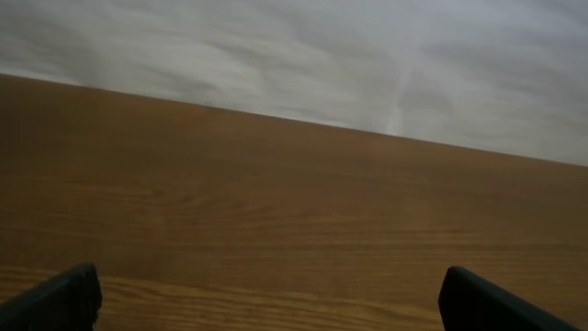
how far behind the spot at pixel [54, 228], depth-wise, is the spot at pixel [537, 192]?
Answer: Estimated 11.4 in.
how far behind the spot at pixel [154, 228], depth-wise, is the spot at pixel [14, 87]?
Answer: Estimated 7.5 in.
